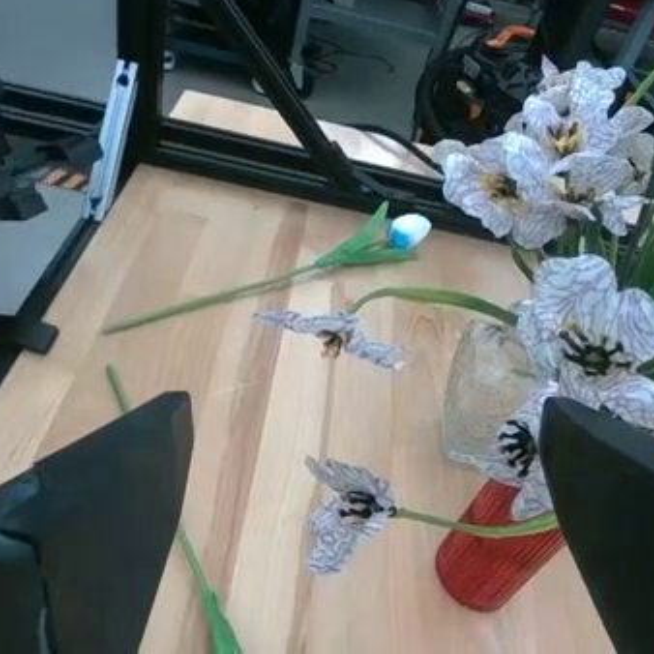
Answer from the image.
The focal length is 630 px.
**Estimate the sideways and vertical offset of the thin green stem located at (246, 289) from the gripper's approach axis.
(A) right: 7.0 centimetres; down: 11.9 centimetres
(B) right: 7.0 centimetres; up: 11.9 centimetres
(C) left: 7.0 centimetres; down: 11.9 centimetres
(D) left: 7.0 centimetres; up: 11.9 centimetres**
C

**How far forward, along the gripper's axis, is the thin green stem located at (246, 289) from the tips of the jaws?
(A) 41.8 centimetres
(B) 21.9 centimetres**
A

